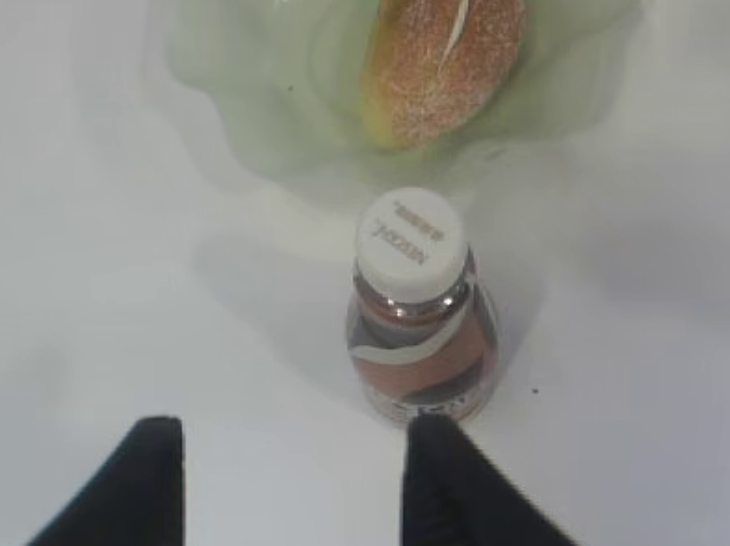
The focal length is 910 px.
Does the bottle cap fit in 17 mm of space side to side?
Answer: No.
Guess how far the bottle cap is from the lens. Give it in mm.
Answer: Approx. 258 mm.
